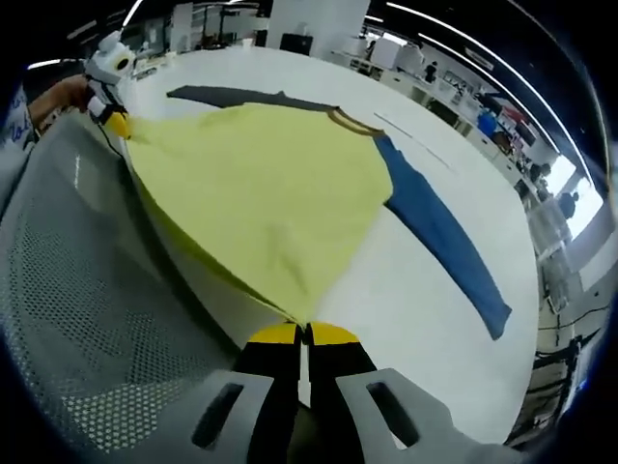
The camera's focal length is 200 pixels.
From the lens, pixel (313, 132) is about 33.4 centimetres away.
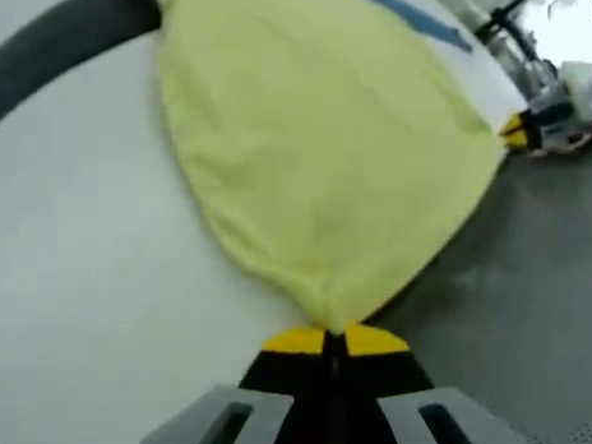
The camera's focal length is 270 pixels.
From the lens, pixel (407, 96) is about 22.4 centimetres away.
